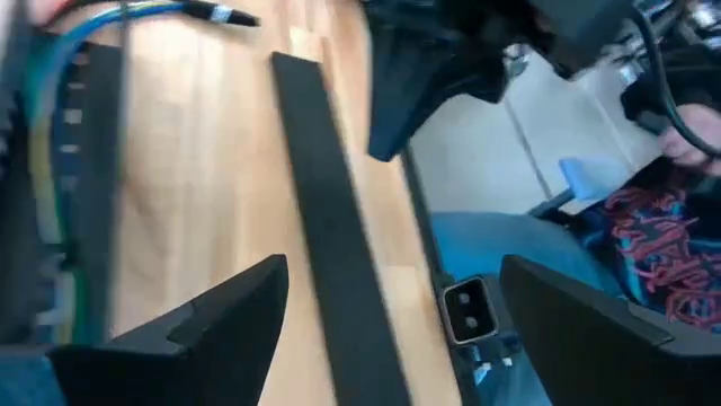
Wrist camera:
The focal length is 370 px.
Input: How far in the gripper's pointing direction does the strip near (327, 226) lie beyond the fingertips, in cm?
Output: 17.2
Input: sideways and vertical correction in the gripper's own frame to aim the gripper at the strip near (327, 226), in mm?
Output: left: 40 and down: 59
